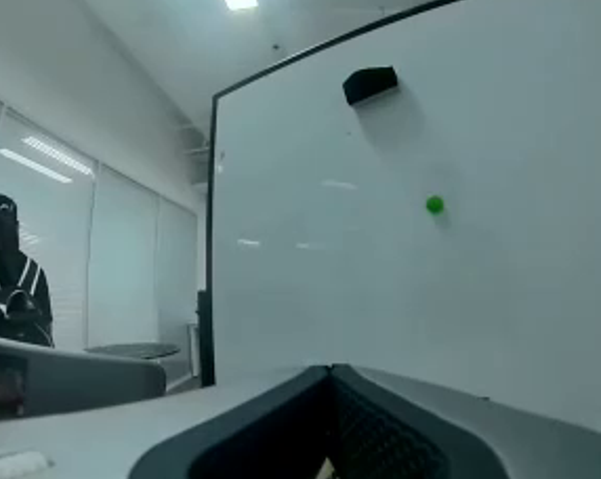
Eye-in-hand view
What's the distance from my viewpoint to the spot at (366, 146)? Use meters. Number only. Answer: 0.62
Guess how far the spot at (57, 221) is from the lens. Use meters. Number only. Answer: 2.40
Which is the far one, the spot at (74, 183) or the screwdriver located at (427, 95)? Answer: not in frame
